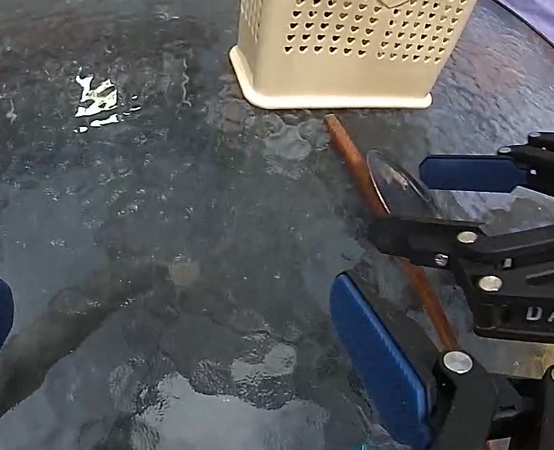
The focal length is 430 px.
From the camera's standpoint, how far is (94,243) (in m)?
0.163

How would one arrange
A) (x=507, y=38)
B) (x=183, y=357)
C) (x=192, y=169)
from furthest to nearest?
(x=507, y=38) > (x=192, y=169) > (x=183, y=357)

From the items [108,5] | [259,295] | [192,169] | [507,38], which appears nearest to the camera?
[259,295]

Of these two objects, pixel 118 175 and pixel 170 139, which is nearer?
pixel 118 175

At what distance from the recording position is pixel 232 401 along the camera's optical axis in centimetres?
14.3

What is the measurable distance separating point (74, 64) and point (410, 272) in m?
0.225

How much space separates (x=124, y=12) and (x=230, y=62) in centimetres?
10.0

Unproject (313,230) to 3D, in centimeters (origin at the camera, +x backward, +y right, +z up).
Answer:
(-19.4, 1.7, -0.3)

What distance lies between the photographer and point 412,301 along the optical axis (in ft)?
0.604

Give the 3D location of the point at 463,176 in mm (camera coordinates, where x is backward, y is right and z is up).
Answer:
(-205, 99, 21)

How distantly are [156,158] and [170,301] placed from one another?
7.5 cm

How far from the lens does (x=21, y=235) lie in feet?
0.511

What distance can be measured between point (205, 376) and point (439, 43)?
0.717 ft

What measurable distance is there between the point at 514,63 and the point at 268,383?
0.397 meters

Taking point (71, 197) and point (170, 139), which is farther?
point (170, 139)

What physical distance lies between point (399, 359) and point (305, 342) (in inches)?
3.12

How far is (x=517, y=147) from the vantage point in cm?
19.1

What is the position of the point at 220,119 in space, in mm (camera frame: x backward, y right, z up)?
(-223, -30, 57)

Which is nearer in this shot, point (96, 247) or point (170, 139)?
point (96, 247)

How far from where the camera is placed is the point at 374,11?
196mm

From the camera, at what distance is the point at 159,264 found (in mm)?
166

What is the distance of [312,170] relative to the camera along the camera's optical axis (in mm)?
216

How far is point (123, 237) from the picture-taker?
0.553 ft
